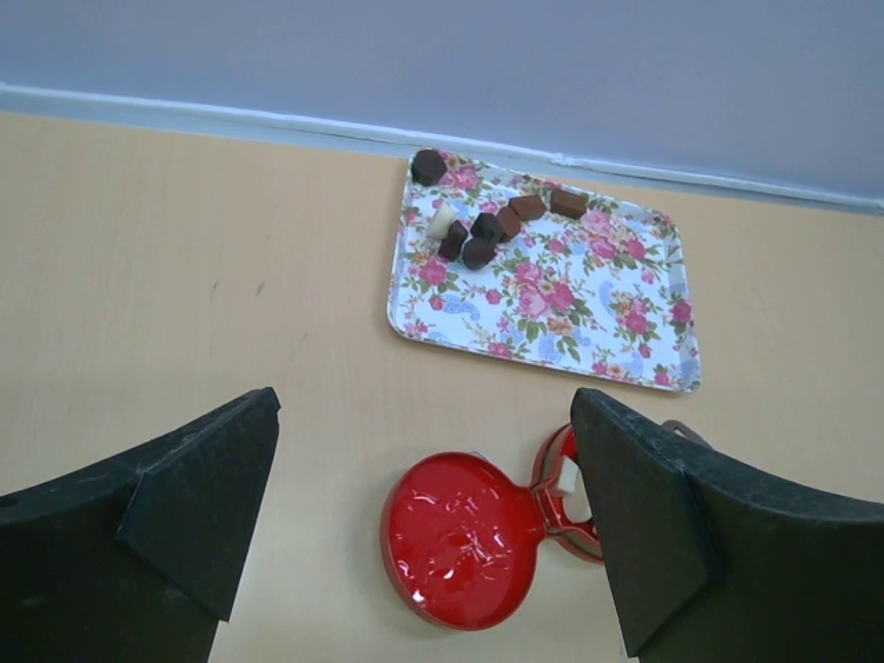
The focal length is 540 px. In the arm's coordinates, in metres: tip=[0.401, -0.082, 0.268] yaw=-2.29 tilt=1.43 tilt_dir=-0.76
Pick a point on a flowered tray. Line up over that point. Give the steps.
Flowered tray: at (587, 297)
Going straight down, the gripper lands at: (337, 548)
Error right in the image: about 0.212 m
Error up in the image: about 0.231 m
Image right, in the arm's axes = (cos(yaw), sin(yaw)) = (cos(-2.29), sin(-2.29)) = (-0.659, -0.752)
Image up, in the arm's axes = (-sin(yaw), cos(yaw)) = (0.752, -0.659)
Move = error right * image right + error up * image up = 0.212 * (-0.659, -0.752) + 0.231 * (0.752, -0.659) = (0.034, -0.312) m
New position = tip + move = (0.401, -0.082) + (0.034, -0.312) = (0.435, -0.394) m
Distance to move = sqrt(0.034^2 + (-0.312)^2) = 0.314 m
Lined up before the move (within 0.02 m)? 0.314 >= 0.02, so no
